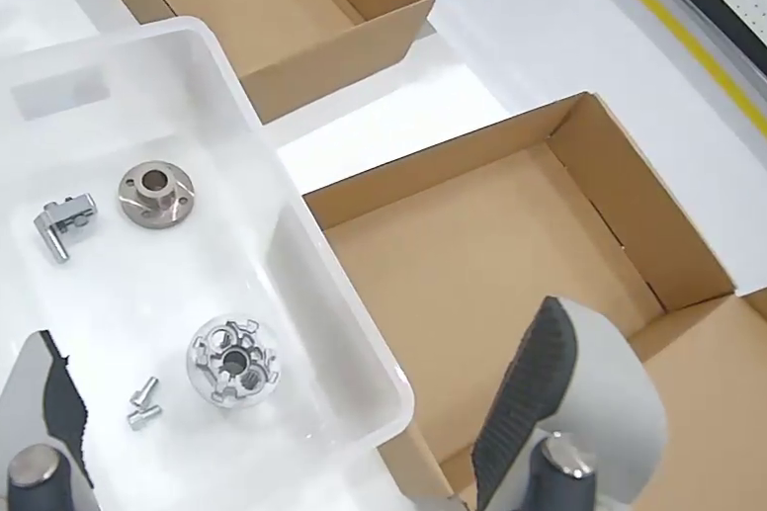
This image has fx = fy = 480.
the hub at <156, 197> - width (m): 0.055
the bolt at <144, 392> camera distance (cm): 31.7
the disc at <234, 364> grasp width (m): 0.055
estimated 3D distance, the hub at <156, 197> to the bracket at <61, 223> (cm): 6.8
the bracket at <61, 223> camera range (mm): 337
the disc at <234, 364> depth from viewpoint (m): 0.302
